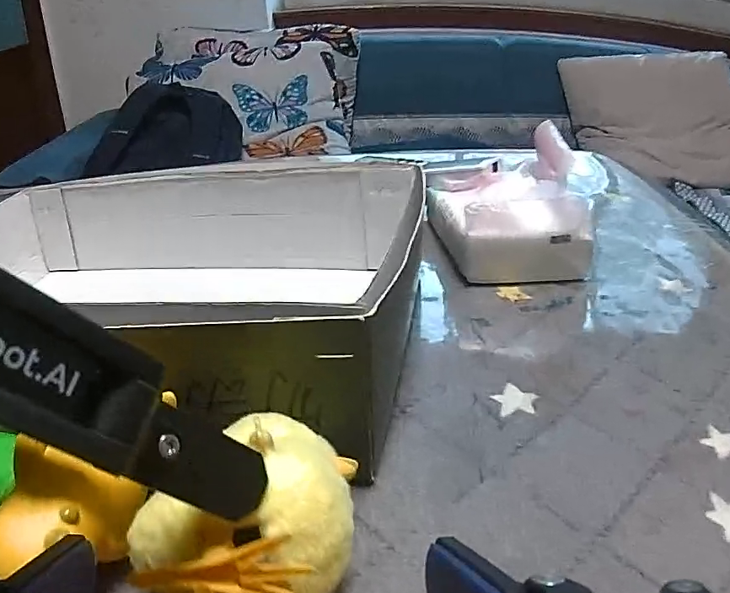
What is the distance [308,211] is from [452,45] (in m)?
1.62

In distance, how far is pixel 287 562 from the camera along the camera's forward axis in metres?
0.15

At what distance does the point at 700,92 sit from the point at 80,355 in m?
2.01

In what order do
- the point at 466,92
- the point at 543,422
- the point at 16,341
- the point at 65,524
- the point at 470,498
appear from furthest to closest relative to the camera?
1. the point at 466,92
2. the point at 543,422
3. the point at 470,498
4. the point at 65,524
5. the point at 16,341

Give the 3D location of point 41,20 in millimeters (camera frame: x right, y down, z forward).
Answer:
(-1059, -1012, 1831)

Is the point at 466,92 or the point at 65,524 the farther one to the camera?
the point at 466,92

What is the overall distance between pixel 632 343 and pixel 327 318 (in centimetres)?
19.6

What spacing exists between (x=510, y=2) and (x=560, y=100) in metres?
0.73

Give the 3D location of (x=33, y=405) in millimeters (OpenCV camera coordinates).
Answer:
(-45, 14, 76)

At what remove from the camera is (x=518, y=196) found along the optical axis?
35.8 cm

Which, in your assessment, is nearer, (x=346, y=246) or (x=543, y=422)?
(x=543, y=422)

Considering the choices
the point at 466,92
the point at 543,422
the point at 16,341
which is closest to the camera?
the point at 16,341

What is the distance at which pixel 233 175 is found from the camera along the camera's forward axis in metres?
0.38

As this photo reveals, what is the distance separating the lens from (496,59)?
1.80 meters

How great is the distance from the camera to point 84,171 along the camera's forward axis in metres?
1.38

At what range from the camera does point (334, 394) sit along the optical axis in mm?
211

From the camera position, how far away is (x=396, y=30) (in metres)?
1.86

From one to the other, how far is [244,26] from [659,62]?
130.4cm

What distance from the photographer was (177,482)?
0.12m

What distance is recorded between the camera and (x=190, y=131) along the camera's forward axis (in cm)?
144.4

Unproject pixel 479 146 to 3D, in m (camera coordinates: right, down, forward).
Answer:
(0.346, -0.449, 1.817)

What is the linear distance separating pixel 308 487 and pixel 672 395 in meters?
0.20

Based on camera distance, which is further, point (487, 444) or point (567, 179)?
point (567, 179)
